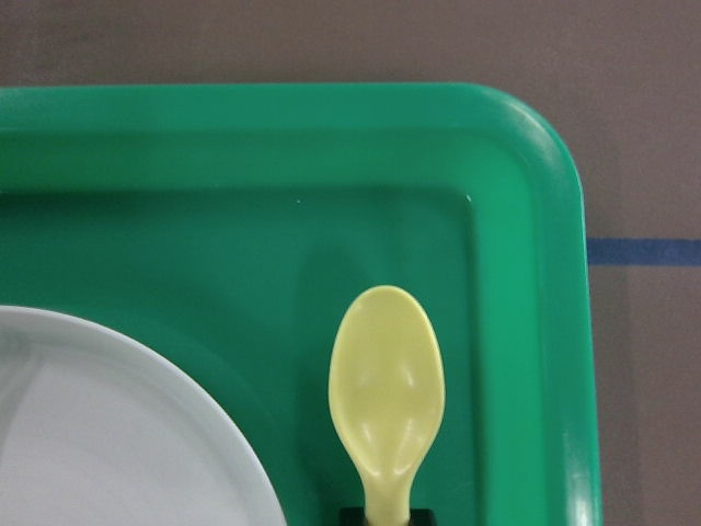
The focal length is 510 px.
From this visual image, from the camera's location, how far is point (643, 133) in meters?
0.176

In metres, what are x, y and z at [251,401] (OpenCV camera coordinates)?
(-0.032, 0.044, 0.165)

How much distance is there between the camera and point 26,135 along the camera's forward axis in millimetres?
145

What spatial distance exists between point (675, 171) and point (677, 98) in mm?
26

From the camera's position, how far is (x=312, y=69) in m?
0.177

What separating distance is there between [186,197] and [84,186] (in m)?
0.034

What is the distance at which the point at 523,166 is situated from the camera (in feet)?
0.472

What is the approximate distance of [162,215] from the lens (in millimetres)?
169

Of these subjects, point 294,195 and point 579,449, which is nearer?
point 579,449

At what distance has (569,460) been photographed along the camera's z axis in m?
0.136

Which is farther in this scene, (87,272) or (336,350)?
(87,272)

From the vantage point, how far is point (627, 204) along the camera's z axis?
175 mm

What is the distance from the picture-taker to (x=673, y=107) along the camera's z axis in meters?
0.177

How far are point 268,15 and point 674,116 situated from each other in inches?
5.76

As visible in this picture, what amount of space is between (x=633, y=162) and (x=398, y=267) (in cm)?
9.0

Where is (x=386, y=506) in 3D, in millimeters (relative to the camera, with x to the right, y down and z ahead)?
(10, 65, 136)

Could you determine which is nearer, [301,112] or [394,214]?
[301,112]

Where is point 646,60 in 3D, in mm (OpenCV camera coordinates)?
(104, -72, 178)

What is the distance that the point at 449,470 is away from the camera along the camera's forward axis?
6.42 inches

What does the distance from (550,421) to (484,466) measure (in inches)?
1.33

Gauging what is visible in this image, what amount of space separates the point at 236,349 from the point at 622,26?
6.88 inches
